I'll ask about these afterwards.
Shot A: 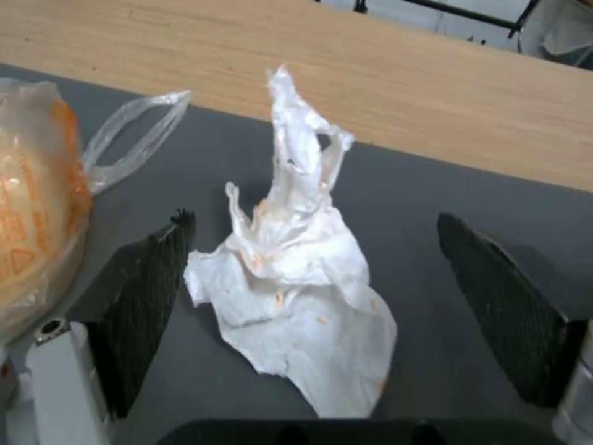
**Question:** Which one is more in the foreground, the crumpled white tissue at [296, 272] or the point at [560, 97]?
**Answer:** the crumpled white tissue at [296, 272]

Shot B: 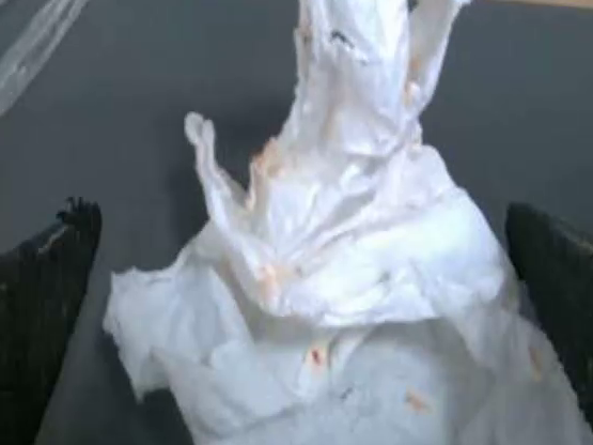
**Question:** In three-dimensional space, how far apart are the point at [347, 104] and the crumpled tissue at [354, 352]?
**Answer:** 4.0 cm

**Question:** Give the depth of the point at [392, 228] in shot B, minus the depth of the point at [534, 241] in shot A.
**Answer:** -10.9 cm

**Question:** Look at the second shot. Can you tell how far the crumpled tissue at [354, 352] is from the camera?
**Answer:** 11.1 cm

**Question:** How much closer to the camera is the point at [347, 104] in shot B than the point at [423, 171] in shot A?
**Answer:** 14.1 cm

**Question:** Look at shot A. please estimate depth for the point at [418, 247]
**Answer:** 19.4 cm

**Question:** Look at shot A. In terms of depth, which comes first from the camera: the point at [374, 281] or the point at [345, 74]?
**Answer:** the point at [374, 281]

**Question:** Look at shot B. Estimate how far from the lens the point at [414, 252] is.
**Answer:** 11.4 cm

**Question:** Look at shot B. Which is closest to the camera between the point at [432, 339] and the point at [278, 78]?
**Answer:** the point at [432, 339]

